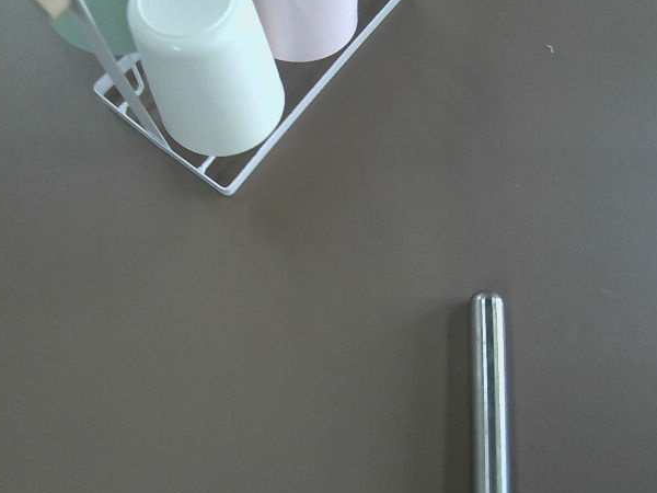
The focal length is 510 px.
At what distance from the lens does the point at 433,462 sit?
348 mm

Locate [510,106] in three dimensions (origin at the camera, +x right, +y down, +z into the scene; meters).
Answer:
(0.145, -0.111, 0.410)

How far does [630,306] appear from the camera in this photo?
0.38 meters

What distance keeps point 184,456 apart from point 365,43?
341 mm

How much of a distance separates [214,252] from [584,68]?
333 mm

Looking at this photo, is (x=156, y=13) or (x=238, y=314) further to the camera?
(x=238, y=314)

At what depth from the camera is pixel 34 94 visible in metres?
0.39

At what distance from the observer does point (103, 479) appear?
336 mm

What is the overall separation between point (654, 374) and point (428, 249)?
7.30 inches

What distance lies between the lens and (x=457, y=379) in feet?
1.19

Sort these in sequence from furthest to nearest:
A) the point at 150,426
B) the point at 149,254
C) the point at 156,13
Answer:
the point at 149,254 > the point at 150,426 > the point at 156,13

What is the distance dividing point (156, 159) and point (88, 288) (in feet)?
0.35

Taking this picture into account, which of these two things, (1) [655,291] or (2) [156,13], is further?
(1) [655,291]

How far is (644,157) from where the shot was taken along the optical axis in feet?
1.33

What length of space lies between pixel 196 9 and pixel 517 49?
0.29 m

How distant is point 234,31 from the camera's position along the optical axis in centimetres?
23.6

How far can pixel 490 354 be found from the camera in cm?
34.9

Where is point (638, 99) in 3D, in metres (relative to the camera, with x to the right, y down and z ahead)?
(0.252, -0.120, 0.417)

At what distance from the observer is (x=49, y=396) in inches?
13.61

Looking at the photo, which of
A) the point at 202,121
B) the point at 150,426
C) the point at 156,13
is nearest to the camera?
the point at 156,13

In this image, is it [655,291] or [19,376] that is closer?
[19,376]

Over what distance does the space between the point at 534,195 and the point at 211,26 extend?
27.4 centimetres

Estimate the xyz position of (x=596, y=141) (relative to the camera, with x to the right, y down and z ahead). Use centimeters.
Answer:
(21.2, -8.3, 40.7)
